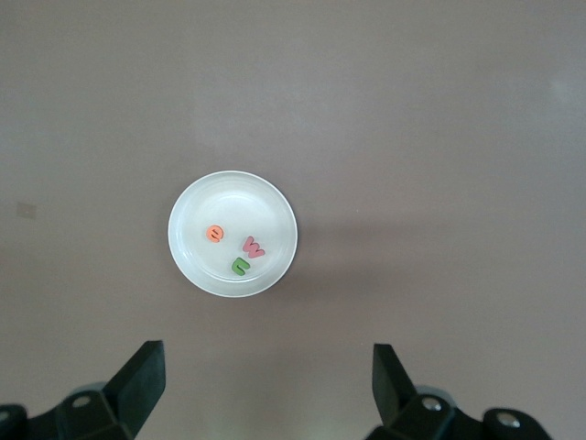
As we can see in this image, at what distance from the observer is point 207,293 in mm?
583

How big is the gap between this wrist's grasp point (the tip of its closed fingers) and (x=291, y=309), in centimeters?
43.1

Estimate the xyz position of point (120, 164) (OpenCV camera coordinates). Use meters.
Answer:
(-0.273, -0.089, 0.550)

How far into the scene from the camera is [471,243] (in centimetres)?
56.7

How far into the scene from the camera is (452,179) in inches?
21.71

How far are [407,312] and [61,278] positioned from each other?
22.63 inches

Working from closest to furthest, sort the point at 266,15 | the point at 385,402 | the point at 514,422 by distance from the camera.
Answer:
the point at 514,422 < the point at 385,402 < the point at 266,15

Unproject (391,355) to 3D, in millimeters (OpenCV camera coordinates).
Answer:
(37, 51, 134)

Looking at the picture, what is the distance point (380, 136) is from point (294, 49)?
0.594 feet

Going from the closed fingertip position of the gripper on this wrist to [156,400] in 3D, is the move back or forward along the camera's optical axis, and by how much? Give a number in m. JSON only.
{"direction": "back", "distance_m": 0.026}

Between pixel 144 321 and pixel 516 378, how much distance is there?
0.640 m

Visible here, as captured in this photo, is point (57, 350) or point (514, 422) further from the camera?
point (57, 350)

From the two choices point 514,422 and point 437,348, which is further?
point 437,348

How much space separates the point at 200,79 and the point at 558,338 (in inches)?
28.25

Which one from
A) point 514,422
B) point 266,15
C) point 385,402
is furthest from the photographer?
point 266,15

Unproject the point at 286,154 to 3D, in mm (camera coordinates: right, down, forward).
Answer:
(-14, -103, 546)

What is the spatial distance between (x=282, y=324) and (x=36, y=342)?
42.3 cm

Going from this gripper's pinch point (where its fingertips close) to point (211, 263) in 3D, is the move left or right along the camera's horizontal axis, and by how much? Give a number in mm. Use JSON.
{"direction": "left", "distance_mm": 123}

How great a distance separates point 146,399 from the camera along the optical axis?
0.424ft

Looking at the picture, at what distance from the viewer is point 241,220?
0.561 metres

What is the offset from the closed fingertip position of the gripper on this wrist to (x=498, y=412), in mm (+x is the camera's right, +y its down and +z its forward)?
(68, -6, -65)

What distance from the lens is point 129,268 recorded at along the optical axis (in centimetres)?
57.7

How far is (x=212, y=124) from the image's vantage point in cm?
53.9

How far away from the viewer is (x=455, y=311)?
584 mm

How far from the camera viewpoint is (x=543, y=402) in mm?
606

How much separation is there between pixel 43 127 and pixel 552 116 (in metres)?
0.781
